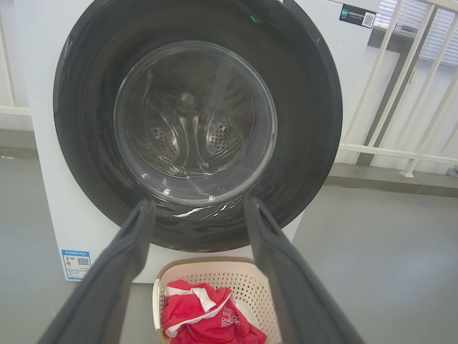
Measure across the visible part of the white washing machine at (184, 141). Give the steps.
Actual size ≈ 57.0 cm
Endpoints: (36, 141), (338, 141)
Size in pixels = 338 − 36 = 302 px
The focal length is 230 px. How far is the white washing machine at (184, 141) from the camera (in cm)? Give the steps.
Distance from the camera = focal length × actual size ÷ size in pixels = 230 × 57.0 ÷ 302 = 43.4 cm
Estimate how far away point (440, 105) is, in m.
1.43
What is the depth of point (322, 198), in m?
1.37
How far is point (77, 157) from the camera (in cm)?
44.7
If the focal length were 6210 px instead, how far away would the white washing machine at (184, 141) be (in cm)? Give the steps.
Distance from the camera = focal length × actual size ÷ size in pixels = 6210 × 57.0 ÷ 302 = 1172.1 cm
